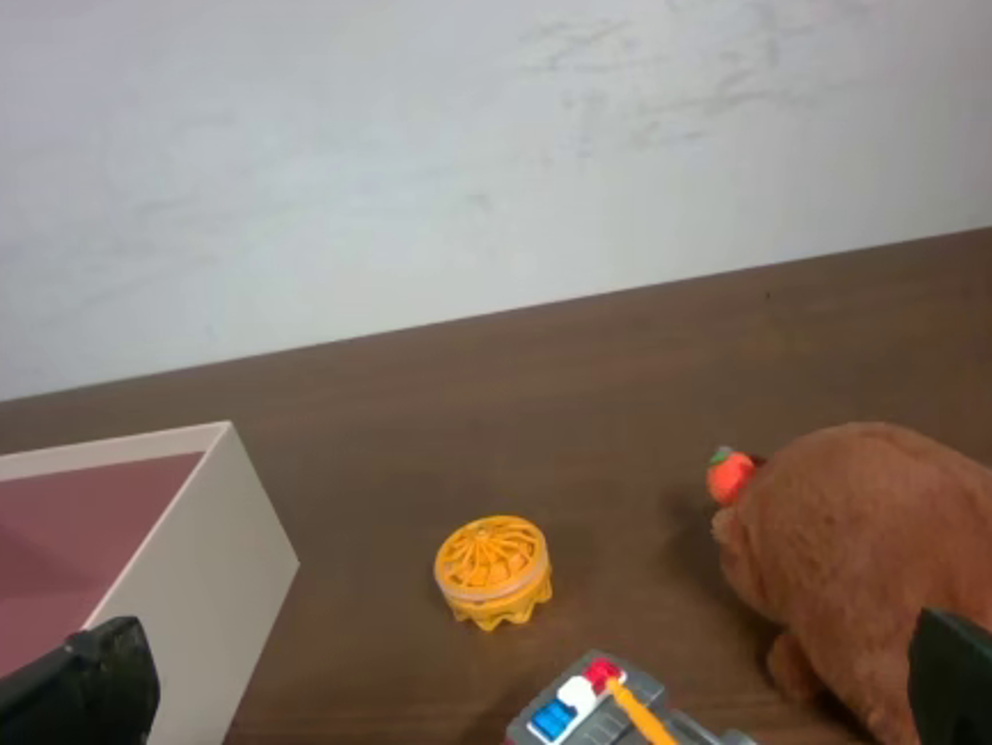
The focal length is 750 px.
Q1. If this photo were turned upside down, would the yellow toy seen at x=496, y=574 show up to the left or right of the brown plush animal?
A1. right

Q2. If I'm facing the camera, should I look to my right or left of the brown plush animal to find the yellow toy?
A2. right

